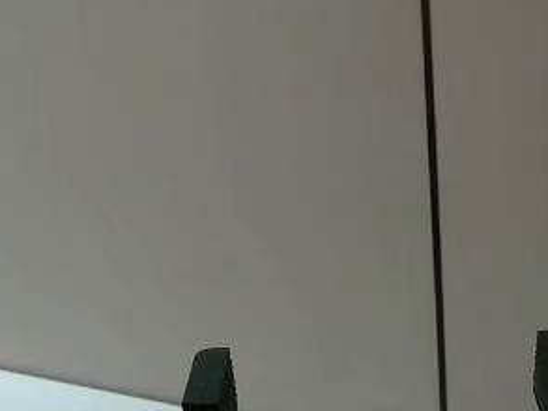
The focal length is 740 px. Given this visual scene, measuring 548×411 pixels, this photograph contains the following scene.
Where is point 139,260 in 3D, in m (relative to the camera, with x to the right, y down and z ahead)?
(-0.080, 0.033, 0.466)

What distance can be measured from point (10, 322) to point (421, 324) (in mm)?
306

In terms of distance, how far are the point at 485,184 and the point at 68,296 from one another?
300mm

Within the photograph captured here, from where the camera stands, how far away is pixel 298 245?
407 millimetres

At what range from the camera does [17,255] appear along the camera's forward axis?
0.512m

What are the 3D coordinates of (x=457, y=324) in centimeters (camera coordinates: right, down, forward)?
(9.8, 6.3, 39.0)

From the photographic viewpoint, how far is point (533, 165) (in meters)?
0.320

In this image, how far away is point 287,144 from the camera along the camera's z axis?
1.225 feet

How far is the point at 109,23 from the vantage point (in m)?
0.378

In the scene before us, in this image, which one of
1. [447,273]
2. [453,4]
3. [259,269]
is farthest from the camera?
[259,269]

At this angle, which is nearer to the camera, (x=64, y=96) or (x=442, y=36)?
(x=442, y=36)

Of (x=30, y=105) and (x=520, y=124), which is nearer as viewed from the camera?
(x=520, y=124)

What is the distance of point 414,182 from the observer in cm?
35.3

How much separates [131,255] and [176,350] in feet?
0.245

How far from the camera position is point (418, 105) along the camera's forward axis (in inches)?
13.00

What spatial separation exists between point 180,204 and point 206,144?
4.7cm

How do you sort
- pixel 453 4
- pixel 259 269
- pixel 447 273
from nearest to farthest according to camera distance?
1. pixel 453 4
2. pixel 447 273
3. pixel 259 269

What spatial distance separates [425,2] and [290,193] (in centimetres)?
13.0

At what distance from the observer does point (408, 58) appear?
31.9cm

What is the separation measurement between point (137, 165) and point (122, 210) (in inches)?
1.47

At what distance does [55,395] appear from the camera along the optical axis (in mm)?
549

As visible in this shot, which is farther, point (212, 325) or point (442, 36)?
point (212, 325)

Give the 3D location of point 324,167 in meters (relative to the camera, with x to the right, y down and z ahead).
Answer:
(0.026, -0.020, 0.371)
